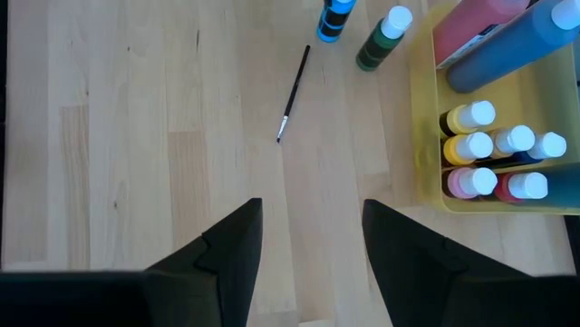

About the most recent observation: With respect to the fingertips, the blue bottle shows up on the right side of the frame.
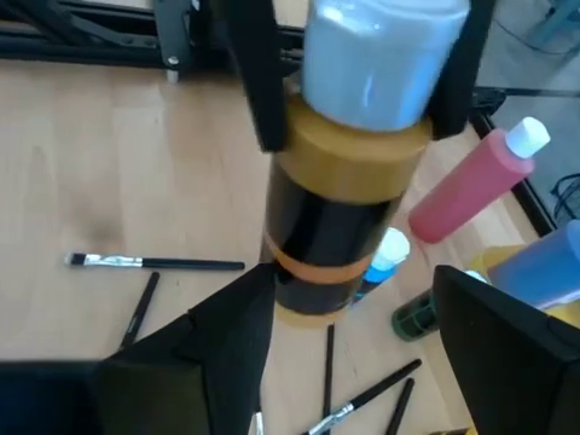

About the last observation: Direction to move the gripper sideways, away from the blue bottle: left.
